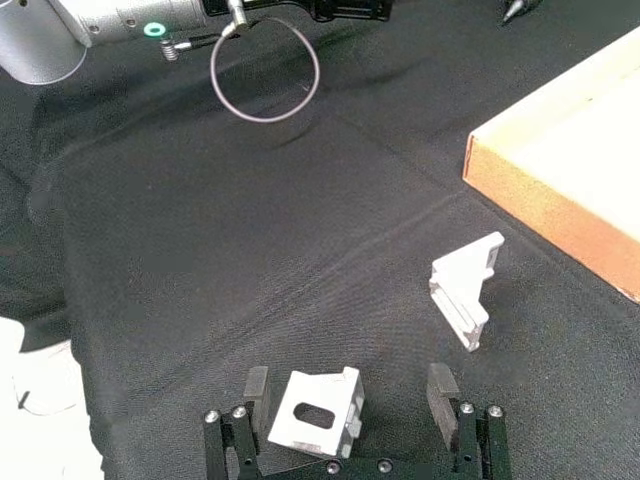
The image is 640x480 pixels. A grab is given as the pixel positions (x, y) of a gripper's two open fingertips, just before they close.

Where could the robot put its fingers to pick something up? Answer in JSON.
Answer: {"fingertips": [[413, 275], [497, 307]]}

